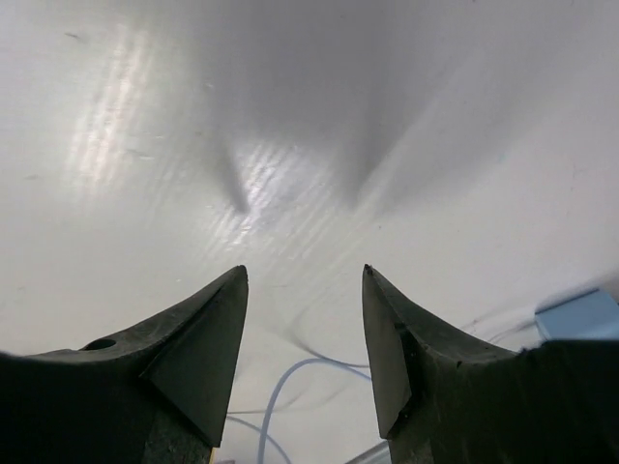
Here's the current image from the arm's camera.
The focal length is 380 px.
Note to self: check how much farther the spot at [210, 173] is from the camera than the spot at [120, 356].
Answer: Just about 7.5cm.
In three-dimensional space, how far apart are the spot at [48, 140] and the spot at [319, 221]?
Answer: They're about 10.1cm apart.
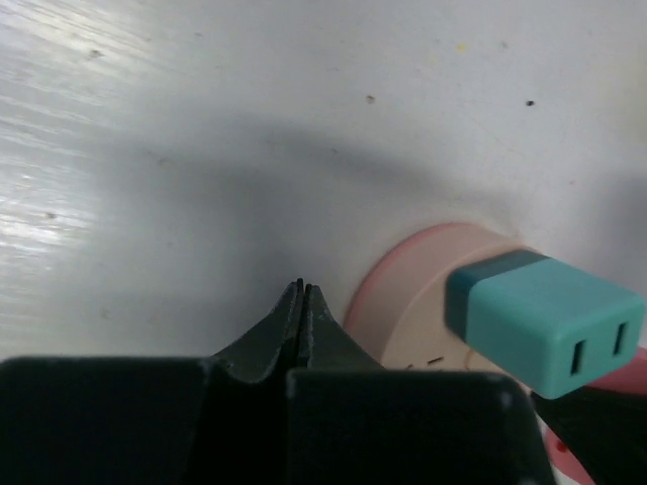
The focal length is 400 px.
In three-dimensional space, how far apart are the spot at [587, 424] and the teal block near [551, 318]?
Answer: They're about 8.7cm apart.
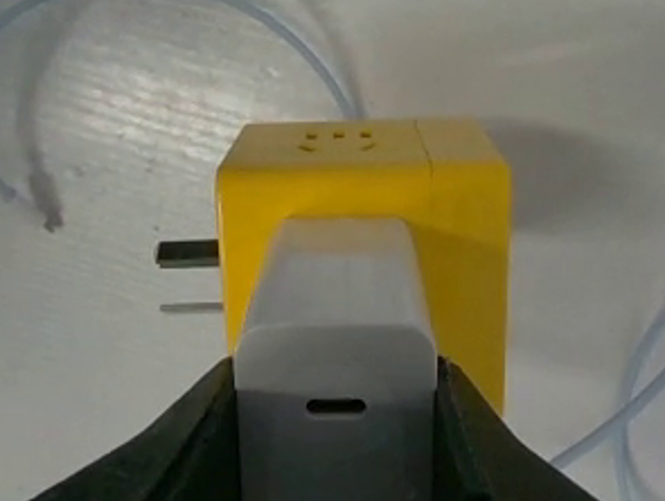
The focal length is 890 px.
In three-dimensional space, how far apart are the white charger plug near [337, 454] and the metal prong near [185, 256]?
Answer: They're about 18.1cm apart.
